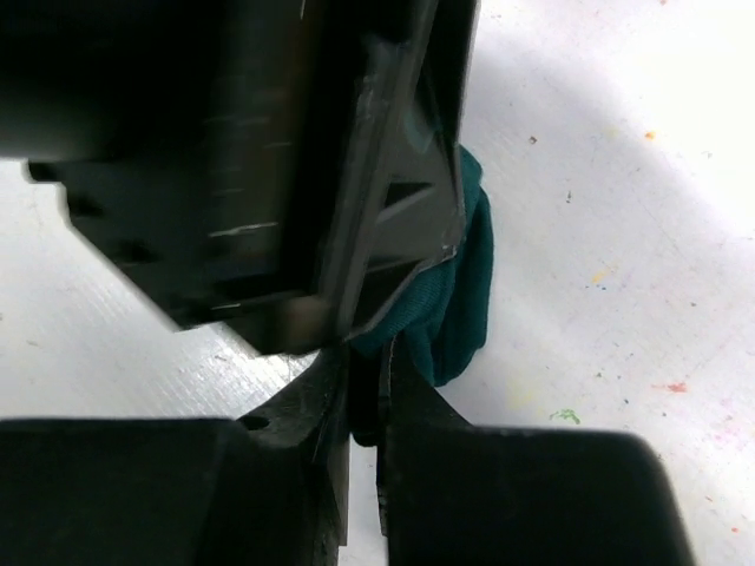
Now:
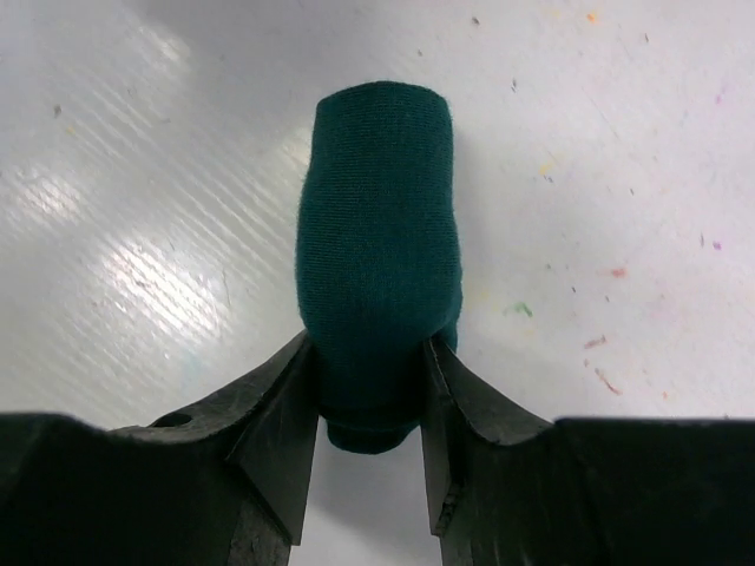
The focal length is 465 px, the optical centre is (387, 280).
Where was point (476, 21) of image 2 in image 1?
[533, 140]
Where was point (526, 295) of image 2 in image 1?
[574, 402]
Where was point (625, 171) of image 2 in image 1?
[685, 283]
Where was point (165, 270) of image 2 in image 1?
[239, 348]
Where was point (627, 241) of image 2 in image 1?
[686, 355]
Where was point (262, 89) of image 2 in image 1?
hidden
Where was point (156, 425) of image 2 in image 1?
on the gripper
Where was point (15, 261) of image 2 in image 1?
[126, 329]
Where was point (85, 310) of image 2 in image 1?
[172, 376]
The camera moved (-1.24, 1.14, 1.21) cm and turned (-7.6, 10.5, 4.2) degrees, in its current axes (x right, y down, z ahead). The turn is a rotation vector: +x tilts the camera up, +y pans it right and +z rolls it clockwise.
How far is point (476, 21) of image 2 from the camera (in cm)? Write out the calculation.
Same point in image 1: (533, 140)
Lens distortion: small
Corrected for the turn = (533, 140) rotated by (7.6, -10.5, -4.2) degrees = (436, 69)
Shift in y = 69 - 21 = 48 px
Pixels from centre = 69 - 280 = -211 px
Depth = (focal length · move down - pixels from centre · move ahead) / shift = (465 · 1.14 - (-211) · 1.21) / 48 = (530.1 - (-255.31)) / 48 = 785.41 / 48 = 16.4 cm
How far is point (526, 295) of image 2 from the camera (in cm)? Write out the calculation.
Same point in image 1: (574, 402)
Lens distortion: small
Corrected for the turn = (574, 402) rotated by (7.6, -10.5, -4.2) degrees = (483, 323)
Shift in x = 483 - 526 = -43 px
Pixels from centre = 483 - 387 = 96 px
Depth = (focal length · move right - pixels from centre · move ahead) / shift = (465 · (-1.24) - 96 · 1.21) / (-43) = (-576.6 - 116.16) / (-43) = -692.76 / (-43) = 16.1 cm
